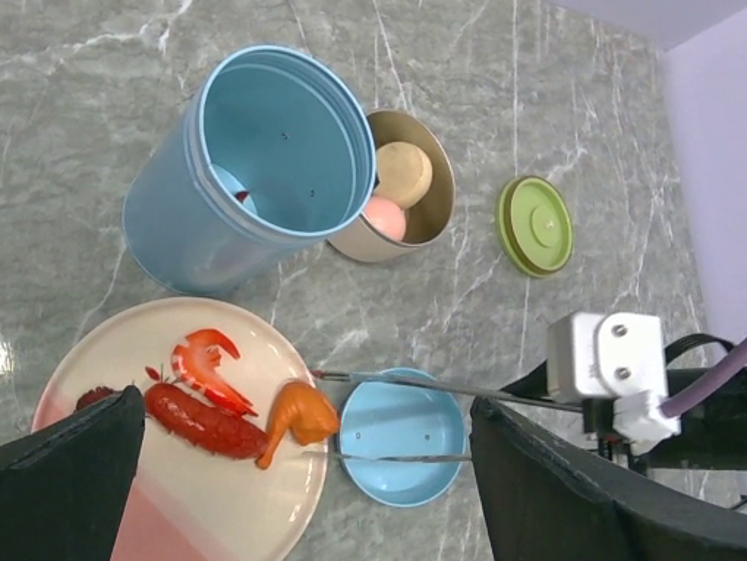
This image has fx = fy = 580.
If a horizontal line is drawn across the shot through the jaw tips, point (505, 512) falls below it.
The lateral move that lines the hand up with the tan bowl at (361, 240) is 2.9 cm to the right.
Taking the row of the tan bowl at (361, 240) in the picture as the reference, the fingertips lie below it.
